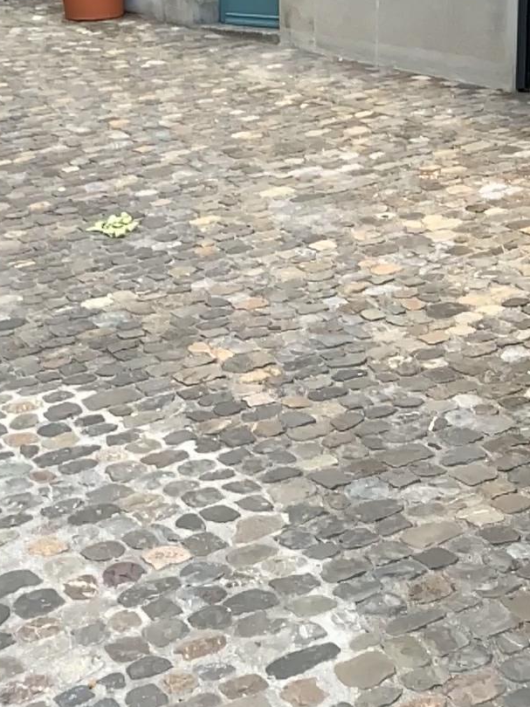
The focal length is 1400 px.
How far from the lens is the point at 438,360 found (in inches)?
160

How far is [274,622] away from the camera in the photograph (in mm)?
2826

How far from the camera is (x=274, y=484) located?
3.37 m

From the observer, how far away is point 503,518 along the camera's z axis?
3.20m

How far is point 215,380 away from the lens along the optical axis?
13.0 feet
